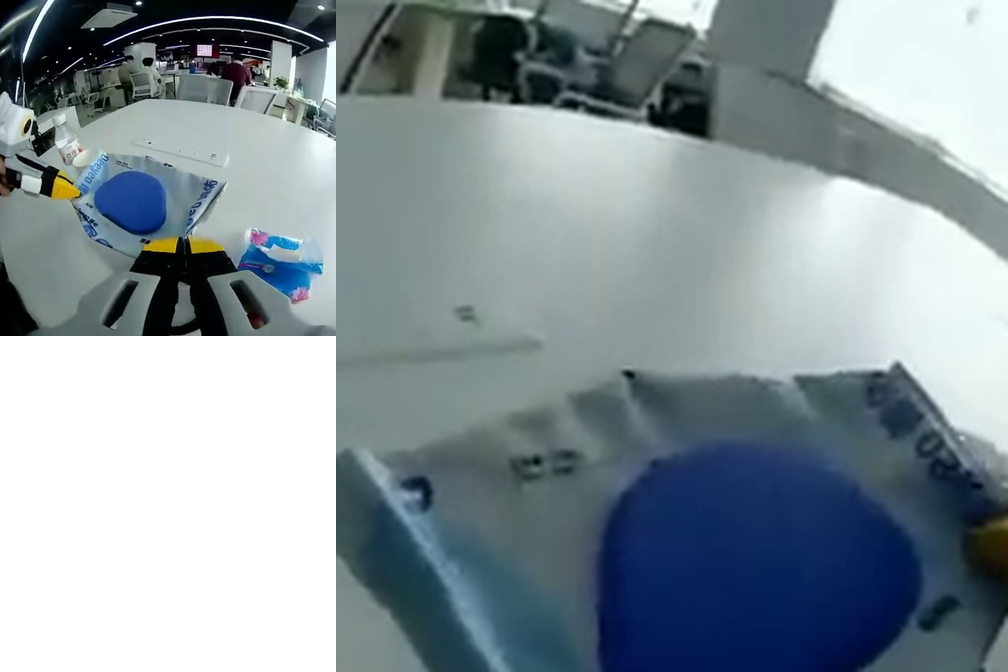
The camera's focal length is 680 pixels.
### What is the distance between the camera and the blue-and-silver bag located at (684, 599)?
approximately 15.3 cm

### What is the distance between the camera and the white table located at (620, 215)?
approximately 64.4 cm

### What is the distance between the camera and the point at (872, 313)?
approximately 66.9 cm

